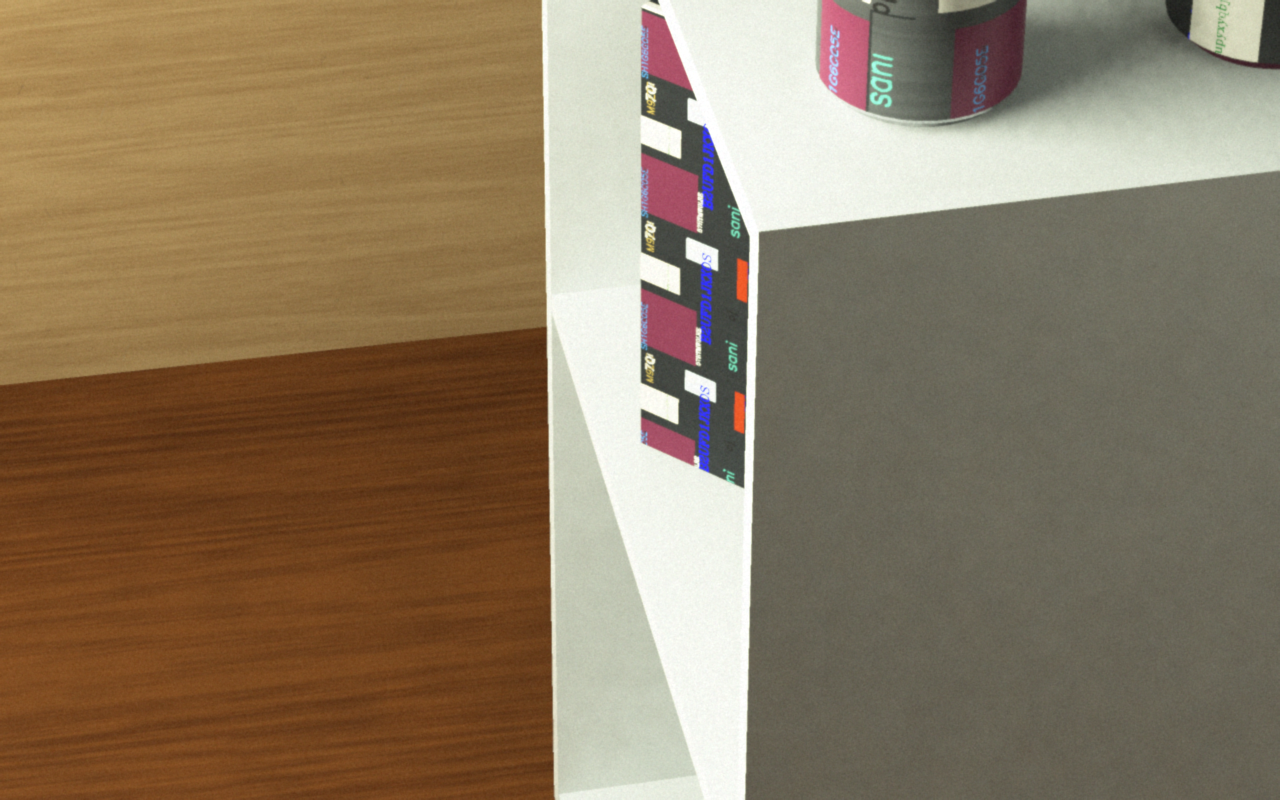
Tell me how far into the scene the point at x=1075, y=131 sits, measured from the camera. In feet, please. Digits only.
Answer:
4.2
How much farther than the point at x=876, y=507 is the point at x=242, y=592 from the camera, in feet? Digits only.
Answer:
2.2
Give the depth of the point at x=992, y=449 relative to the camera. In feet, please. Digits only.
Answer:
4.3
